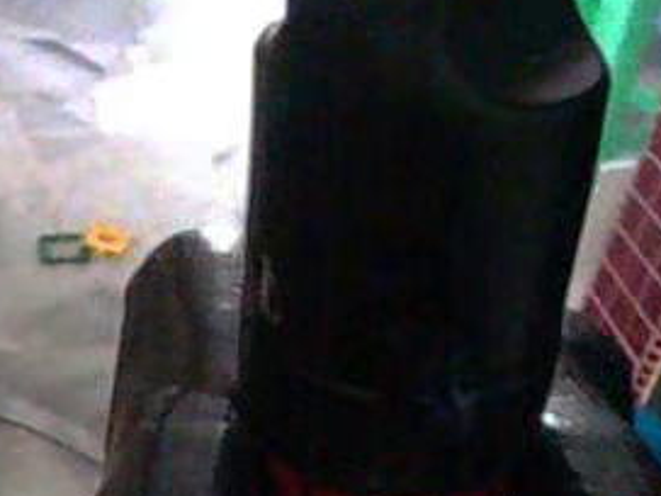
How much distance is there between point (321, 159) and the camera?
61 mm

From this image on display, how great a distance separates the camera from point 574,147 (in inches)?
2.43

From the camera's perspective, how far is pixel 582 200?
6.5 centimetres

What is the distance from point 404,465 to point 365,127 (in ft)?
0.08

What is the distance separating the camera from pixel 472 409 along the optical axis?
0.07 m

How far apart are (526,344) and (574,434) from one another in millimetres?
15

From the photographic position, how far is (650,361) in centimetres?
104.8

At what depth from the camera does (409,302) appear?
0.06 meters

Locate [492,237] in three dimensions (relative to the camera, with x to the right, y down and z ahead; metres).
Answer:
(0.010, -0.001, 0.061)

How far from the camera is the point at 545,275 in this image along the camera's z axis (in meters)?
0.07

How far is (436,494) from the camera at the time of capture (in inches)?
2.77

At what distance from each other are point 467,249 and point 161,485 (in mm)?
27

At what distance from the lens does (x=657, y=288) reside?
1.04 m

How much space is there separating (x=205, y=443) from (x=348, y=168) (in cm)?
2.5

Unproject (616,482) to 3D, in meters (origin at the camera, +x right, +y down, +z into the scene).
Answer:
(0.021, 0.017, 0.071)

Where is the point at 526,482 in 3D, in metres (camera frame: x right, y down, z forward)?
(0.015, 0.018, 0.076)

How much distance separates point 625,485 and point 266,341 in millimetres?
28
